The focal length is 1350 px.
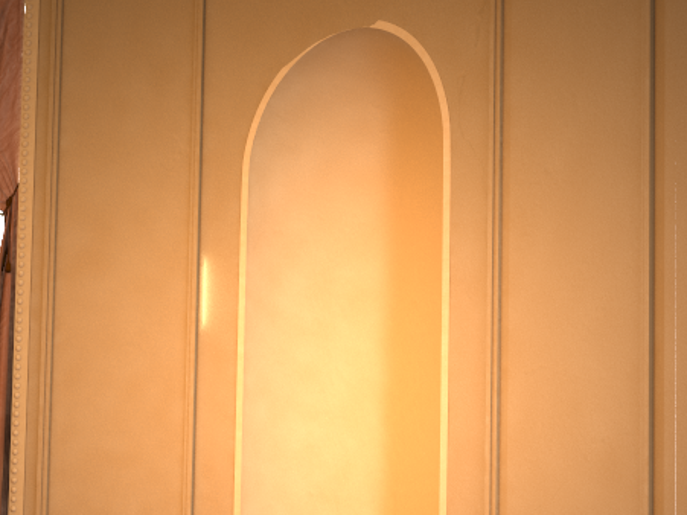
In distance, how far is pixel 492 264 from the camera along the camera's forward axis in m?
4.53

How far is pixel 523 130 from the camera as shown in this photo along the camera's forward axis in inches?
179

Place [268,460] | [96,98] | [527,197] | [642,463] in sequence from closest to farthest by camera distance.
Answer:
[642,463] → [527,197] → [268,460] → [96,98]

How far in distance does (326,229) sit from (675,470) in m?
2.10

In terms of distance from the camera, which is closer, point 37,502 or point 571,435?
point 571,435

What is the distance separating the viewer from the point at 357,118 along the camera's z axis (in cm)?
550

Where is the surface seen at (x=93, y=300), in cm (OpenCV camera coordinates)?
(-102, 18, 551)

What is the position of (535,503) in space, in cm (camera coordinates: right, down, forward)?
(61, 78, 426)

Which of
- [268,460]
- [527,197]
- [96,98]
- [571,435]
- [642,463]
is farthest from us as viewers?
[96,98]

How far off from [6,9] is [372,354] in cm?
214

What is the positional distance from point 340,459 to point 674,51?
214 cm

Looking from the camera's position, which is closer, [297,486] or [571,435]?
[571,435]

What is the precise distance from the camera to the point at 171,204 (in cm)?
547

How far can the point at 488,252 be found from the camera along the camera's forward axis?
4.55 meters

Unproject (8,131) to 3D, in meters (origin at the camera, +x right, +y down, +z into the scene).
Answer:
(-1.41, -0.52, 5.76)

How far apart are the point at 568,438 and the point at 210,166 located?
77.4 inches

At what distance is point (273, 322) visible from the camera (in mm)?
5339

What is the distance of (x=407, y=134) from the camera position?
5.45 metres

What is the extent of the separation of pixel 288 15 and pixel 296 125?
1.38 feet

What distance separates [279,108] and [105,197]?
813 millimetres

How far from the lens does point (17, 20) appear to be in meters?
5.84

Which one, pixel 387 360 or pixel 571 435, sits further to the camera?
pixel 387 360

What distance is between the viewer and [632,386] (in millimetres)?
3993
